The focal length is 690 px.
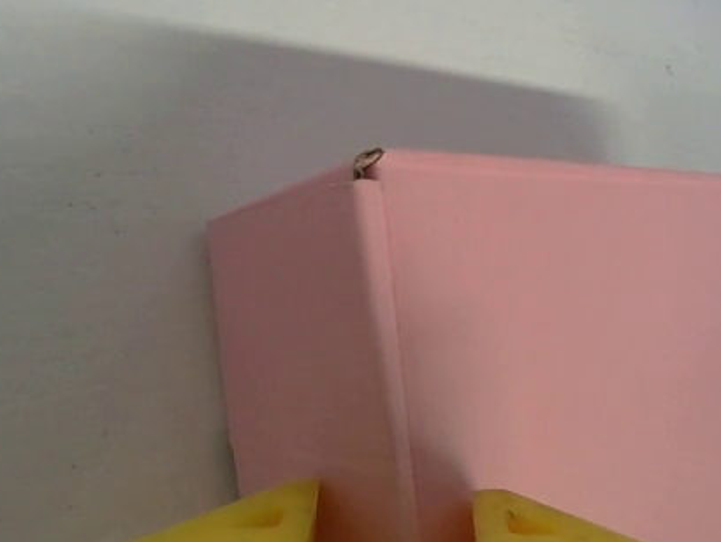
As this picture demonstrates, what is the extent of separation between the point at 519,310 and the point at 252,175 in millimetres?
53

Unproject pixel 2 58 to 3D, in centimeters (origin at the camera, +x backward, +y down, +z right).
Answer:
(-9.4, -2.9, -4.8)

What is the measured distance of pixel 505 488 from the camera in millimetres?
92

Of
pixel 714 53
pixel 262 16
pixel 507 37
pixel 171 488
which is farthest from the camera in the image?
pixel 714 53

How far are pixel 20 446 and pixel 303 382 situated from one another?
0.04 meters

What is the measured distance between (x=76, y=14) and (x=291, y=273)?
5.0cm

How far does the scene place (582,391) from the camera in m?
0.11

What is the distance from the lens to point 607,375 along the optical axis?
0.368 feet

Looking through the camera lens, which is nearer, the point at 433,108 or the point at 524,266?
the point at 524,266

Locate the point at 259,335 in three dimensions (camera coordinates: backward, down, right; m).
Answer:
(-0.101, 0.009, -0.015)

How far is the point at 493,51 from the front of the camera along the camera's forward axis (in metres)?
0.18

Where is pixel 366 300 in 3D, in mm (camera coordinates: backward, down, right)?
(-81, 3, 1)

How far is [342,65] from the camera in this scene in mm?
139

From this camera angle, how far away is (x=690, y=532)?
12.7 centimetres

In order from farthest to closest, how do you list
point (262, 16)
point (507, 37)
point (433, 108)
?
point (507, 37)
point (433, 108)
point (262, 16)

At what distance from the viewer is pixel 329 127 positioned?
135 mm

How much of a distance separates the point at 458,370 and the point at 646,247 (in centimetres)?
5.5

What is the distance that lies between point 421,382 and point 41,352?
51mm

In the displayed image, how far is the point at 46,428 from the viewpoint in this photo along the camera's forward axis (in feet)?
0.31

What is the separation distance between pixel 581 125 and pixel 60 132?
0.512 feet

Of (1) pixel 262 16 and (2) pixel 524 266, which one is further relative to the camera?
(1) pixel 262 16

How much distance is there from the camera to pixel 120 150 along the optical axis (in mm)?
105

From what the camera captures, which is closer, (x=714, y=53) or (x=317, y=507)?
(x=317, y=507)
